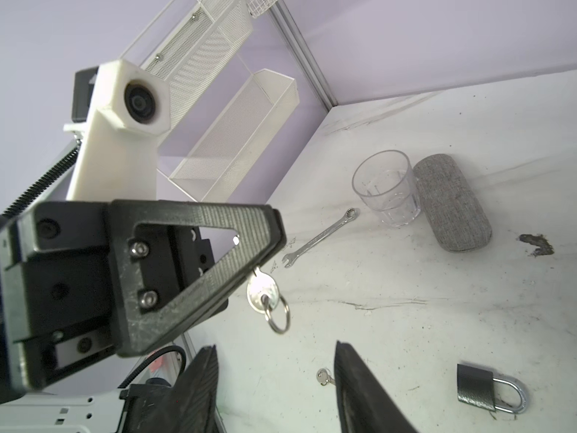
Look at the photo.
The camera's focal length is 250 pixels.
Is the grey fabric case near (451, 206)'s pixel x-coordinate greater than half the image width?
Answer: Yes.
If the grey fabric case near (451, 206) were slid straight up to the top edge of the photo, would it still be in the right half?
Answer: Yes.
